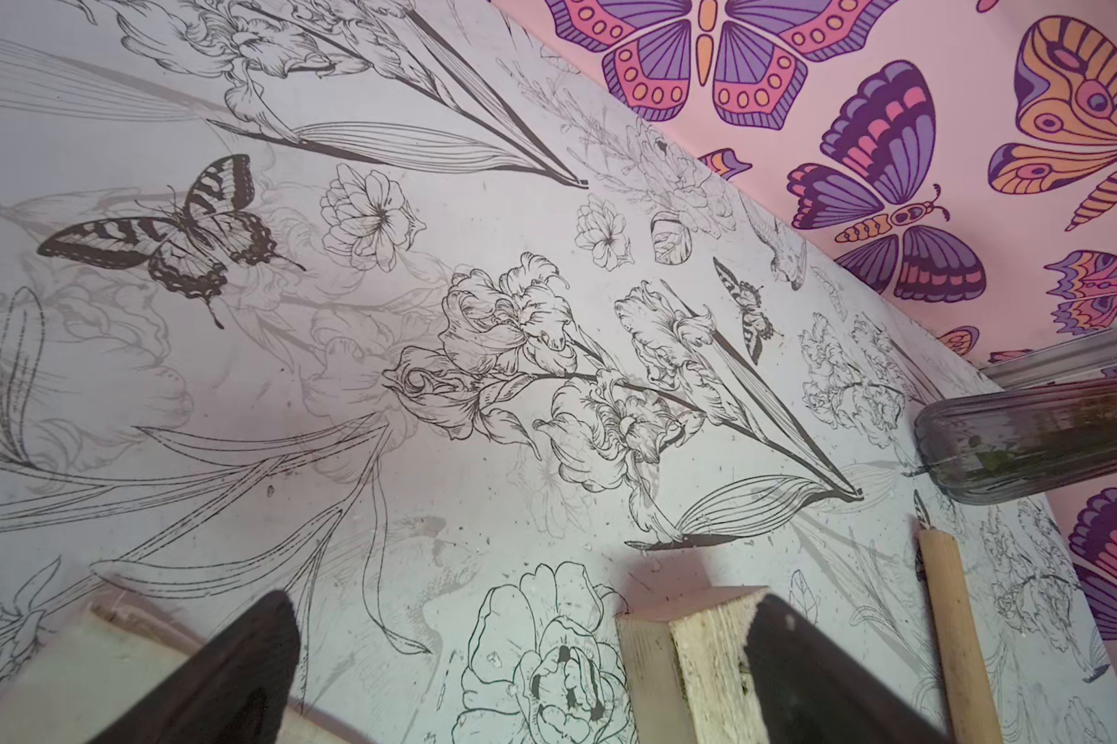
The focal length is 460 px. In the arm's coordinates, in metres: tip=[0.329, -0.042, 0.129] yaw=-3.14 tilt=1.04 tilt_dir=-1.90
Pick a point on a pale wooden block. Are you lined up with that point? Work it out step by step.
Pale wooden block: at (695, 704)
Spot straight below the gripper: (379, 619)
Offset right in the picture ≈ 0.133 m
Offset up in the picture ≈ -0.031 m
Picture right, in the arm's axes = (cos(yaw), sin(yaw)) = (cos(-3.14), sin(-3.14)) = (-1.000, -0.002)
Picture up, in the arm's axes = (-sin(yaw), cos(yaw)) = (0.002, -1.000)
Move = offset right × picture right + offset up × picture up = 0.133 × (-1.000, -0.002) + (-0.031) × (0.002, -1.000) = (-0.133, 0.031) m
New position = tip + move = (0.329, -0.042) + (-0.133, 0.031) = (0.196, -0.011) m
Distance to move = √((-0.133)² + 0.031²) = 0.137 m
Lined up (within 0.02 m)? 0.137 ≥ 0.02, so no
